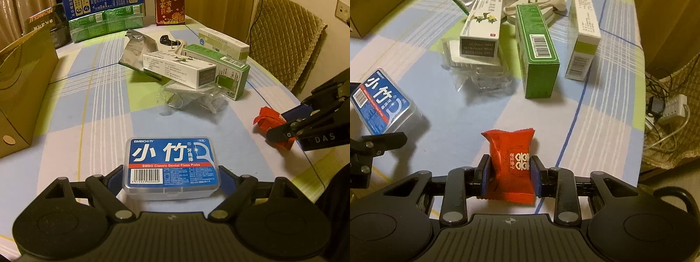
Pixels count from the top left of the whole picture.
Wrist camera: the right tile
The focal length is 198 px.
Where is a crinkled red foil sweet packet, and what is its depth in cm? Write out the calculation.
Position in the image: (512, 162)
Edge pixels: (508, 131), (508, 201)
Apparent span = 201 - 131 = 70 px
True span ≈ 5.1 cm
Distance = focal length × true span / apparent span = 198 × 5.1 / 70 = 14.4 cm
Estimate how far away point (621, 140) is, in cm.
19.9
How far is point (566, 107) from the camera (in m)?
0.218
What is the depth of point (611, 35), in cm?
28.6
